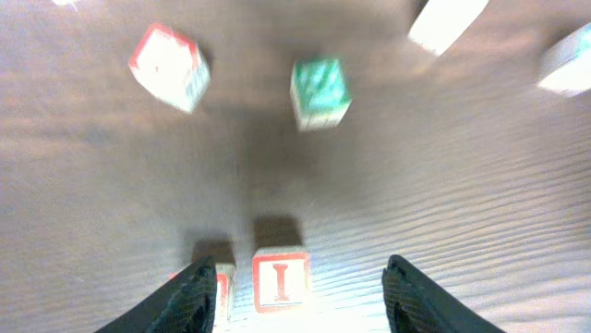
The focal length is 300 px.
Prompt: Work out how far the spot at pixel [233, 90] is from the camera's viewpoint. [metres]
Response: 0.204 metres

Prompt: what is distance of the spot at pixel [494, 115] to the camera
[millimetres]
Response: 212 millimetres

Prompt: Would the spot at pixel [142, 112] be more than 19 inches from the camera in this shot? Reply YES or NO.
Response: NO

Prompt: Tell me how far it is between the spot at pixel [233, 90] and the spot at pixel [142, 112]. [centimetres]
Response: 6.2 centimetres

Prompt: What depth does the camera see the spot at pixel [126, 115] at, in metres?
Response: 0.198 metres

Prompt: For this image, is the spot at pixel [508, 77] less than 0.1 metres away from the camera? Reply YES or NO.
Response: NO

